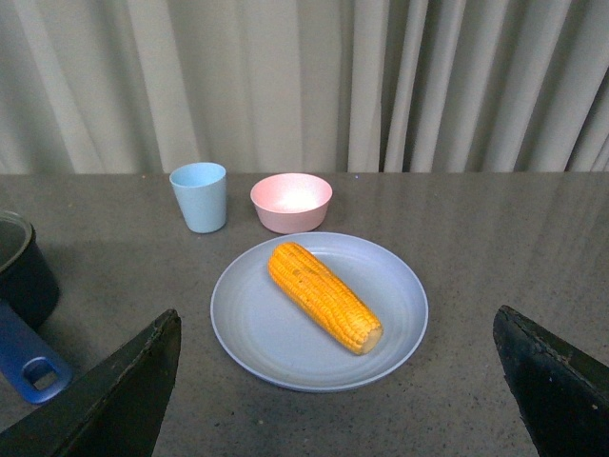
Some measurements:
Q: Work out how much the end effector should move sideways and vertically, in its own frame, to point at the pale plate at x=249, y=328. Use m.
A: 0.065 left, 0.209 down
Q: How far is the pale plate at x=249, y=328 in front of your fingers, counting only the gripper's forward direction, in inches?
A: 8.3
